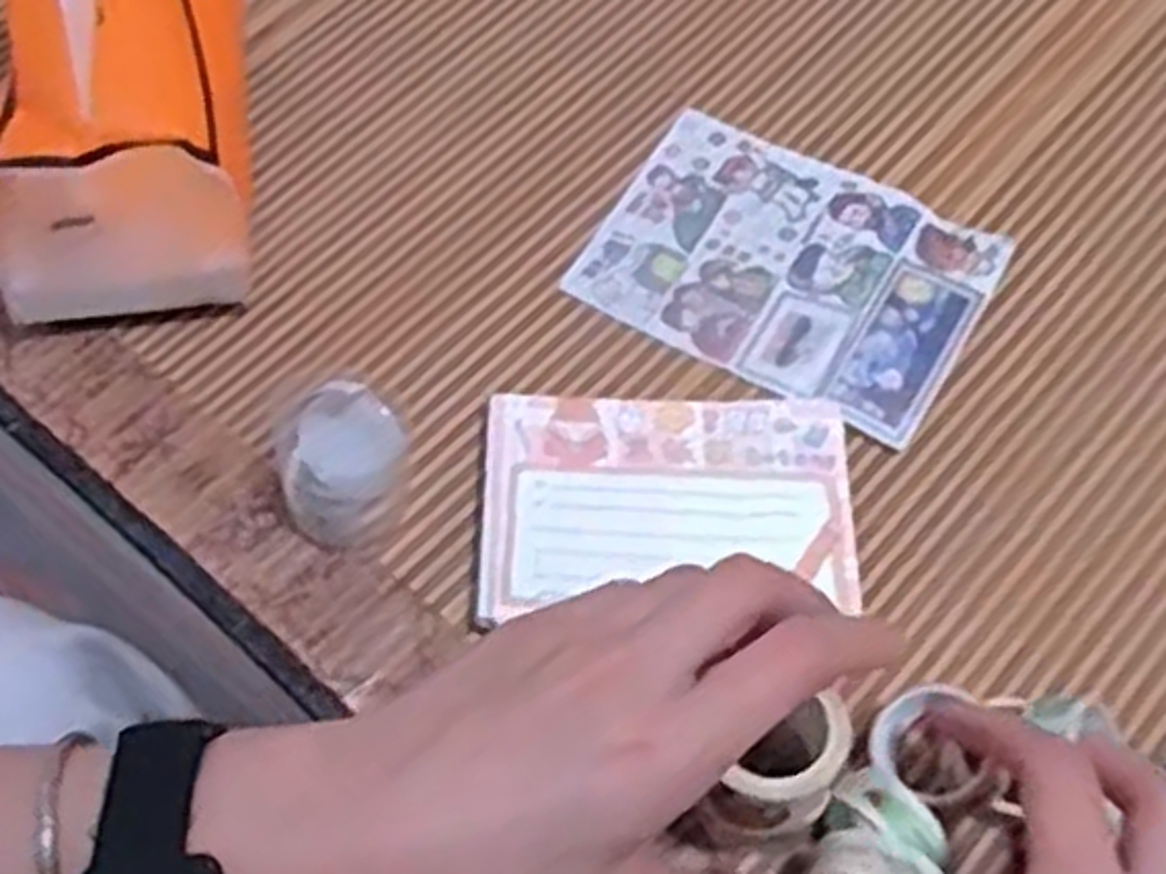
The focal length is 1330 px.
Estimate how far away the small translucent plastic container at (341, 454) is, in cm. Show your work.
Endpoints: (341, 379), (341, 549)
Real size: about 5.6 cm
Size in pixels = 549 - 379 = 170 px
Distance = focal length * real size / size in pixels = 1330 * 5.6 / 170 = 43.8 cm
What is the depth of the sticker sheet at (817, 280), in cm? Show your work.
Endpoints: (622, 192), (960, 349)
Real size: about 13.8 cm
Size in pixels = sqrt((960 - 622)^2 + (349 - 192)^2) = 373 px
Distance = focal length * real size / size in pixels = 1330 * 13.8 / 373 = 49.2 cm
